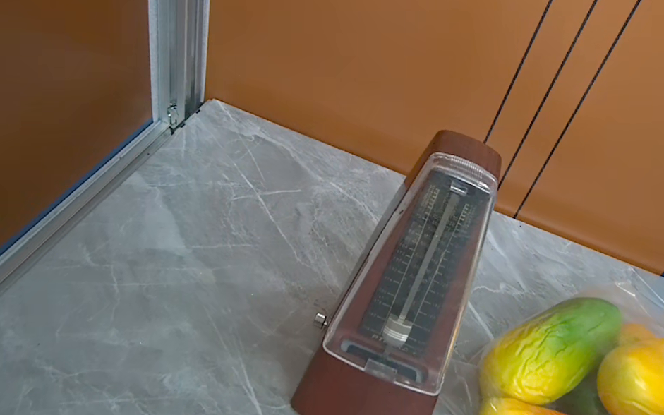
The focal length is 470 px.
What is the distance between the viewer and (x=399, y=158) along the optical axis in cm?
55.4

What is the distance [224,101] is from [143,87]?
85 mm

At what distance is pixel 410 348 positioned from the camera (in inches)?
11.05

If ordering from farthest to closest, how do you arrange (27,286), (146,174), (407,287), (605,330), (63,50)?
(146,174), (63,50), (27,286), (605,330), (407,287)

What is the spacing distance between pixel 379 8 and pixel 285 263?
243mm

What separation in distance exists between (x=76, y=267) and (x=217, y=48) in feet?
0.84

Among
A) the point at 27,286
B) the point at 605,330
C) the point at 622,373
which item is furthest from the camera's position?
the point at 27,286

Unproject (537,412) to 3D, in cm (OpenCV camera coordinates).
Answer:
(13.7, 12.7, 30.0)

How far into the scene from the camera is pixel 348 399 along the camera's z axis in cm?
30.8

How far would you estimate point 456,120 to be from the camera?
19.69 inches

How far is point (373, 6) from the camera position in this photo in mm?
455

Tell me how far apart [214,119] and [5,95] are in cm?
18.4

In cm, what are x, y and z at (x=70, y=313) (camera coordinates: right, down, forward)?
(-16.7, 6.4, 36.8)

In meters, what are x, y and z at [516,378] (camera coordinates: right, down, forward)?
(0.130, 0.112, 0.319)

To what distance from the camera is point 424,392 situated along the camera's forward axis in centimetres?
28.8

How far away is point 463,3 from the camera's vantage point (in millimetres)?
425

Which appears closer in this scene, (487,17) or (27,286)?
(27,286)

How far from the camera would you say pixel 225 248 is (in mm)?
424

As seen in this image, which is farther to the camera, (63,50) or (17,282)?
(63,50)

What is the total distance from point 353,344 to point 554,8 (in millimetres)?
332

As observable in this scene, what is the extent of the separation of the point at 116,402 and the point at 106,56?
0.900 feet

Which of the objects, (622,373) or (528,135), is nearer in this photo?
(622,373)

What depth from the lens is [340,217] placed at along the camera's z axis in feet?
1.54
